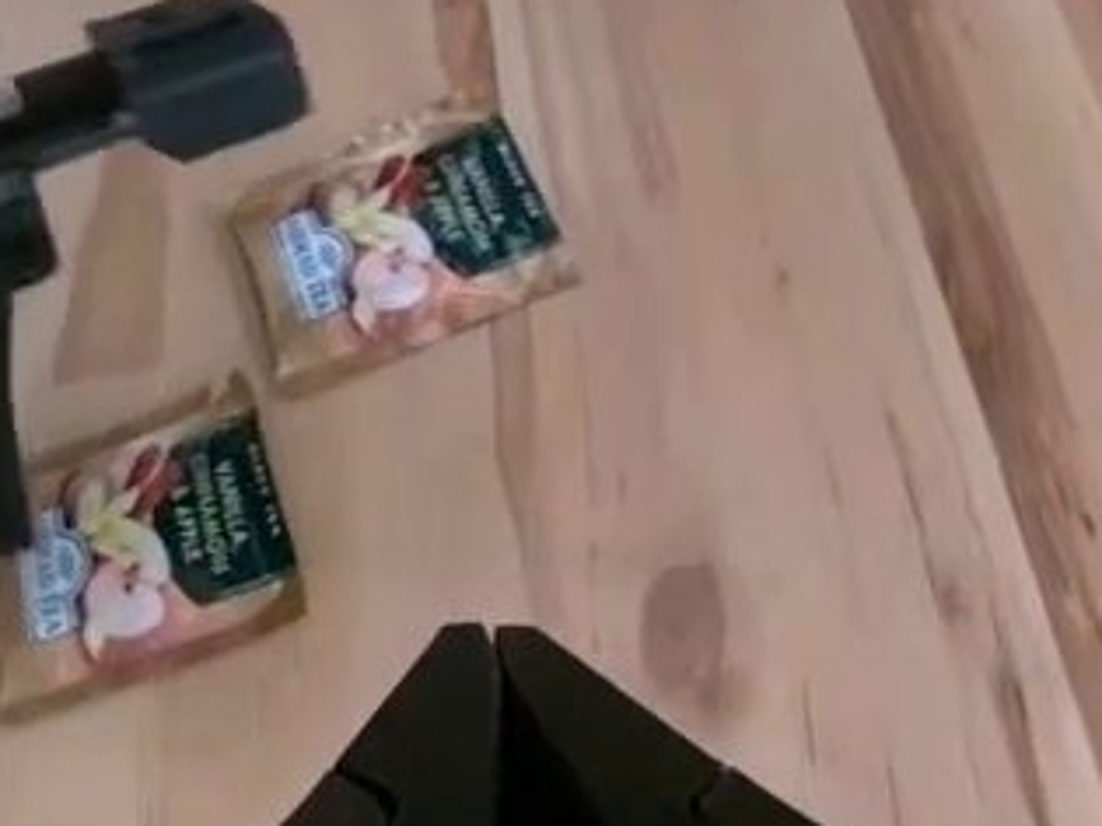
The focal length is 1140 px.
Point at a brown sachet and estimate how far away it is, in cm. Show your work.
Location: (397, 232)
Endpoints: (257, 295), (537, 183)
Apparent size = √((537 − 257)² + (295 − 183)²) = 302 px
Physical size ≈ 7.5 cm
Distance from the camera = focal length × physical size ÷ apparent size = 1140 × 7.5 ÷ 302 = 28.3 cm
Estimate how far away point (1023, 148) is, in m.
0.250
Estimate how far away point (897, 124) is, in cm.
26.2
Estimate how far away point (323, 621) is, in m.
0.247
